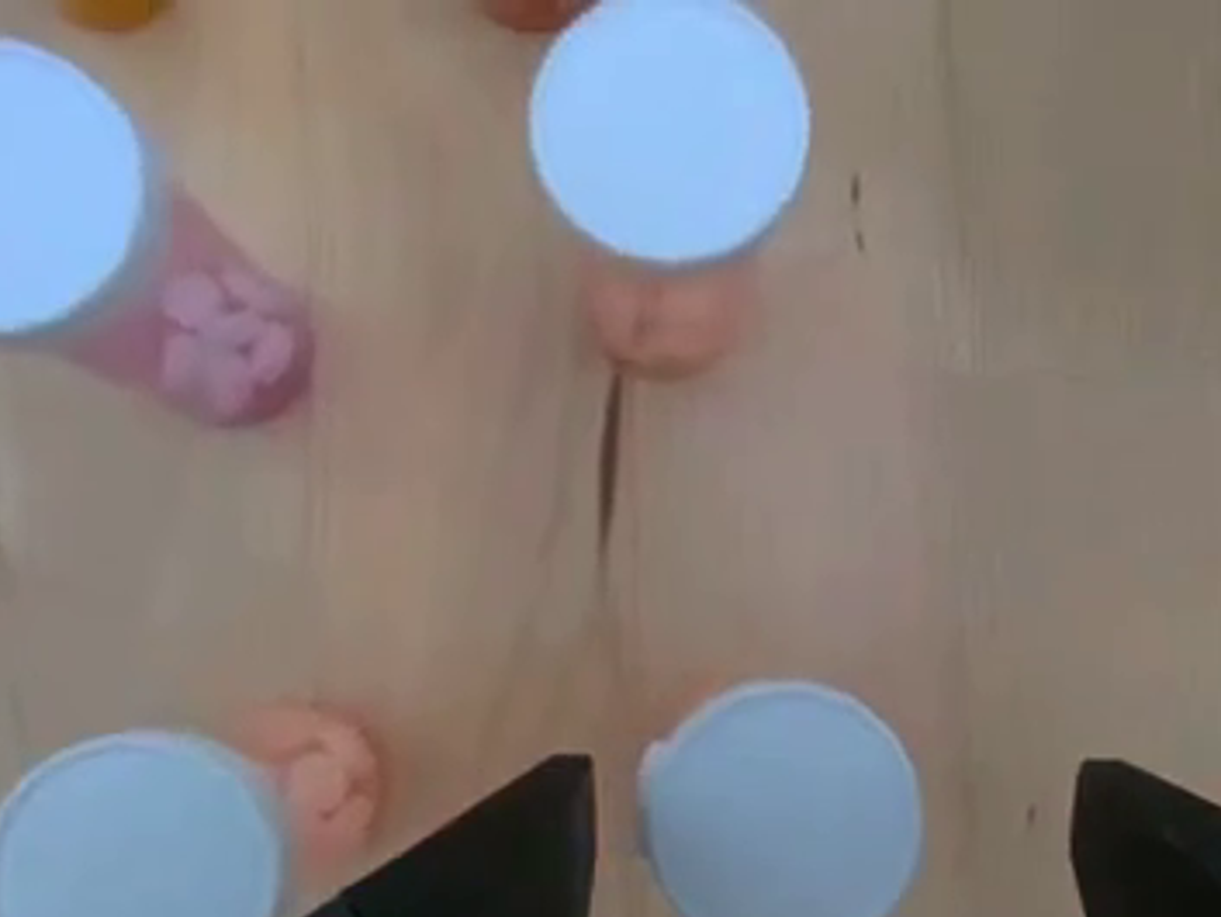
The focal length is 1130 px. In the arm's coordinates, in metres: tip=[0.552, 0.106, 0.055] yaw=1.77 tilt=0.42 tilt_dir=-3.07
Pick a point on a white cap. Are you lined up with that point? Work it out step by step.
White cap: at (669, 88)
Where the gripper would land: (835, 810)
Offset right in the image ≈ -0.016 m
Offset up in the image ≈ 0.066 m
Image right, in the arm's axes = (cos(yaw), sin(yaw)) = (cos(1.77), sin(1.77)) = (-0.198, 0.980)
Image up, in the arm's axes = (-sin(yaw), cos(yaw)) = (-0.980, -0.198)
Move = offset right · image right + offset up · image up = -0.016 · (-0.198, 0.980) + 0.066 · (-0.980, -0.198) = (-0.062, -0.029) m
Target = tip + move = (0.552, 0.106) + (-0.062, -0.029) = (0.490, 0.077) m
Length of the move = √((-0.062)² + (-0.029)²) = 0.068 m
Lined up (within 0.02 m)? 0.068 ≥ 0.02, so no
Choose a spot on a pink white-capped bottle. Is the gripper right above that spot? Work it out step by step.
Pink white-capped bottle: at (22, 226)
Where the gripper would land: (835, 810)
Offset right in the image ≈ -0.072 m
Offset up in the image ≈ 0.051 m
Image right, in the arm's axes = (cos(yaw), sin(yaw)) = (cos(1.77), sin(1.77)) = (-0.198, 0.980)
Image up, in the arm's axes = (-sin(yaw), cos(yaw)) = (-0.980, -0.198)
Move = offset right · image right + offset up · image up = -0.072 · (-0.198, 0.980) + 0.051 · (-0.980, -0.198) = (-0.036, -0.081) m
Target = tip + move = (0.552, 0.106) + (-0.036, -0.081) = (0.516, 0.025) m
Length of the move = √((-0.036)² + (-0.081)²) = 0.089 m
Lined up (within 0.02 m)? 0.089 ≥ 0.02, so no
